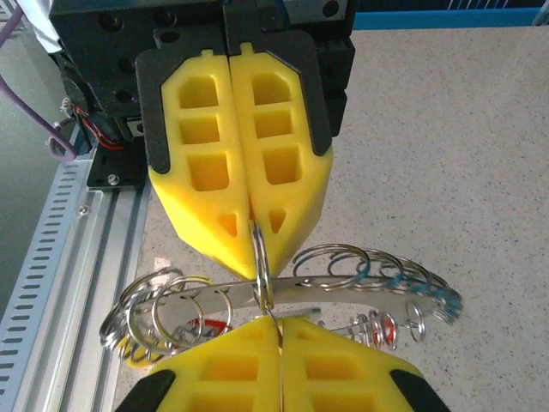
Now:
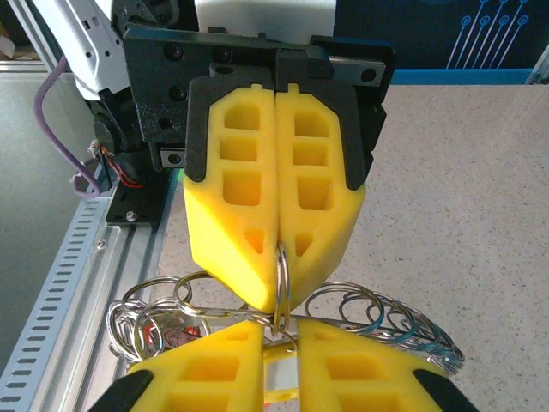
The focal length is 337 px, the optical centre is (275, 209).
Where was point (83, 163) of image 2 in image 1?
[58, 124]
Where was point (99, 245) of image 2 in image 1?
[82, 211]
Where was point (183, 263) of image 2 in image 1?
[170, 226]
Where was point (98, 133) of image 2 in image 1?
[68, 90]
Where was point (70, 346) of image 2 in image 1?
[59, 313]
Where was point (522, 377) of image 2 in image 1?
[509, 330]
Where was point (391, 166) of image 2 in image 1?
[386, 120]
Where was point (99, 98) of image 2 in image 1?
[62, 49]
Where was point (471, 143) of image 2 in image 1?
[470, 93]
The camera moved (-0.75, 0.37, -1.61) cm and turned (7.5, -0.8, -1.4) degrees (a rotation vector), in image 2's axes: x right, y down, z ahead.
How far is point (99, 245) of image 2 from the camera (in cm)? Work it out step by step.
Match in image 1: (82, 211)
Lens distortion: small
Corrected for the turn = (82, 211) rotated by (-7.5, 0.8, 1.4) degrees = (86, 251)
Disparity in x = 86 - 99 = -13 px
Pixels from centre = 86 - 275 = -189 px
Depth = (focal length · move right - pixels from centre · move ahead) / disparity = (337 · (-0.75) - (-189) · (-1.61)) / (-13) = (-252.75 - 304.29) / (-13) = -557.04 / (-13) = 42.8 cm
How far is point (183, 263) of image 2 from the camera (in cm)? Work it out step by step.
Match in image 1: (170, 226)
Lens distortion: small
Corrected for the turn = (170, 226) rotated by (-7.5, 0.8, 1.4) degrees = (173, 268)
Disparity in x = 173 - 183 = -10 px
Pixels from centre = 173 - 275 = -102 px
Depth = (focal length · move right - pixels from centre · move ahead) / disparity = (337 · (-0.75) - (-102) · (-1.61)) / (-10) = (-252.75 - 164.22) / (-10) = -416.97 / (-10) = 41.7 cm
